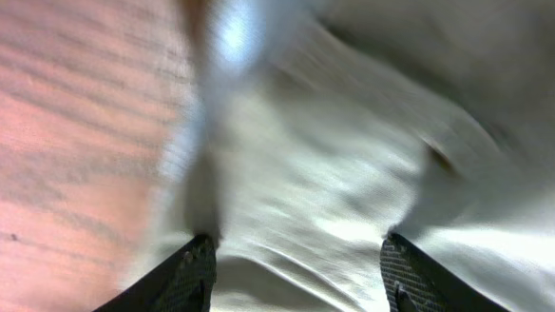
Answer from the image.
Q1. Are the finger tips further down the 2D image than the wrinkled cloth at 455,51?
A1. Yes.

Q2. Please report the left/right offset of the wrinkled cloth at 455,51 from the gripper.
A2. Approximately 37 mm to the right.

